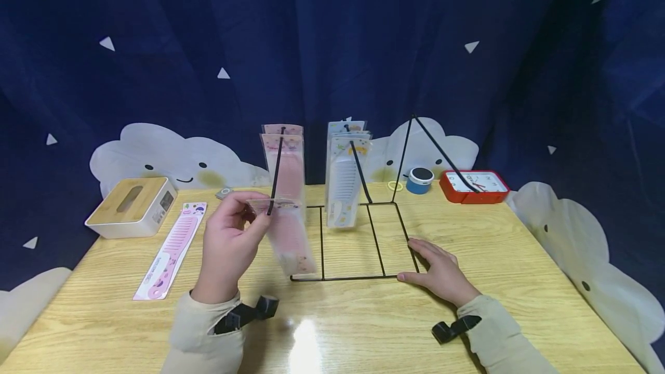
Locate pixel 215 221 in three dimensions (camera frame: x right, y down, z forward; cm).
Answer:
(-13.2, 4.5, 28.8)

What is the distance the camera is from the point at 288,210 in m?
0.323

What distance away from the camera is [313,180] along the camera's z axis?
2.247ft

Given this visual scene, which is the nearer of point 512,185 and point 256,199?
point 256,199

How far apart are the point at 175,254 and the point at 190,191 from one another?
22.5 centimetres

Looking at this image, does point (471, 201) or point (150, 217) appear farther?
point (471, 201)

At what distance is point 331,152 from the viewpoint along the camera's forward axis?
15.35 inches

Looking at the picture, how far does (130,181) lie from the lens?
612mm

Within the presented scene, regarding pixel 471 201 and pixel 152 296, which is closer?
pixel 152 296

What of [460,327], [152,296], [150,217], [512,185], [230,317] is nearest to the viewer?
[230,317]

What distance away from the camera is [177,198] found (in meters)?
0.661

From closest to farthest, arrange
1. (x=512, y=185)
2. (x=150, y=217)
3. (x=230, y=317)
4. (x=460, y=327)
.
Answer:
(x=230, y=317)
(x=460, y=327)
(x=150, y=217)
(x=512, y=185)

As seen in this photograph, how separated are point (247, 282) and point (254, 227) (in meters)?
0.258

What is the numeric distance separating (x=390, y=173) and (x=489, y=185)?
0.848 ft

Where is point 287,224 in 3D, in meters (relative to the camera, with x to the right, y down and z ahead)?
(-0.058, 0.058, 0.347)

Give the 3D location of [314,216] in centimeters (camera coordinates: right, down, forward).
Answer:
(-3.8, 8.1, 60.7)

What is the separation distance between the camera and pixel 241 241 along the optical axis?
28.5 cm

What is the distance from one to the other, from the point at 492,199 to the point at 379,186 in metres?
0.282

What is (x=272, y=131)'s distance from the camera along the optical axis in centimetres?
40.7

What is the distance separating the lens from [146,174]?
63.8cm

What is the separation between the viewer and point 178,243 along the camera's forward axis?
0.551 m

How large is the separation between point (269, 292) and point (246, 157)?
35.0cm

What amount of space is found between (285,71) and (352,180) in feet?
0.830
